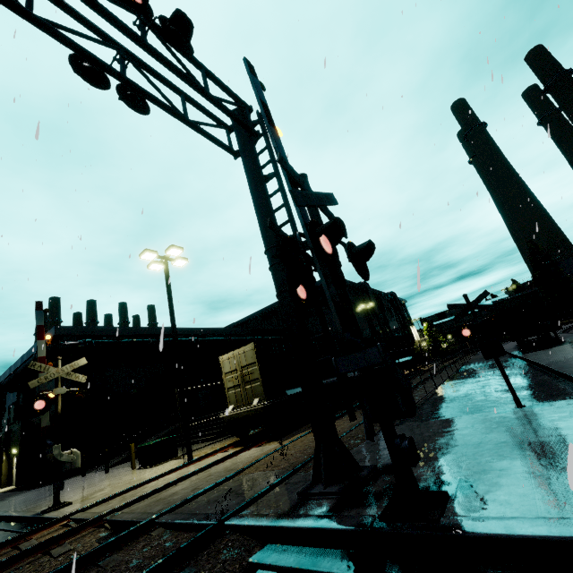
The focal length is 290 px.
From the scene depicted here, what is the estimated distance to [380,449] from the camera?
6320 mm

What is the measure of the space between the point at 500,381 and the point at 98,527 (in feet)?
50.1

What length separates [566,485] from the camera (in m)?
3.12

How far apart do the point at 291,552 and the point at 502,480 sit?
2.83 metres

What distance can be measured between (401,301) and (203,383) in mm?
56438

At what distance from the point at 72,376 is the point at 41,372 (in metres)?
0.98

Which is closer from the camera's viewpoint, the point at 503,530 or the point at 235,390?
the point at 503,530

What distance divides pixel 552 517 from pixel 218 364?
31.8 m

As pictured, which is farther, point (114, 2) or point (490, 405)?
point (490, 405)

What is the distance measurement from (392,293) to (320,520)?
66.0 m

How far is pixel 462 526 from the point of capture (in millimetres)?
2865

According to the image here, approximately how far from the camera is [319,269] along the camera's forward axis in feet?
13.4

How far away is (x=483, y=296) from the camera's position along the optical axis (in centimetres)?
735

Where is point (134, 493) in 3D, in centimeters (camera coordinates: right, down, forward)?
(-465, 635, 877)

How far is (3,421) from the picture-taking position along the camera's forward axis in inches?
1240

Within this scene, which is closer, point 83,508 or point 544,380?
point 83,508

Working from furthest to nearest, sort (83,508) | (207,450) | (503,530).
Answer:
(207,450) > (83,508) > (503,530)

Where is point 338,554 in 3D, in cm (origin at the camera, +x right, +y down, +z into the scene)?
(61, 314, 336)

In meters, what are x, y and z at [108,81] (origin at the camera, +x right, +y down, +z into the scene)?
(-3.51, -4.04, 5.66)

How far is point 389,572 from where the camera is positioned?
285 centimetres

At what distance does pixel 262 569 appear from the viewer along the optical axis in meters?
3.59

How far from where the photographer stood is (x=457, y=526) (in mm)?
2885

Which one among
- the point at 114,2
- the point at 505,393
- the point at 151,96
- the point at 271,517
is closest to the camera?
the point at 271,517
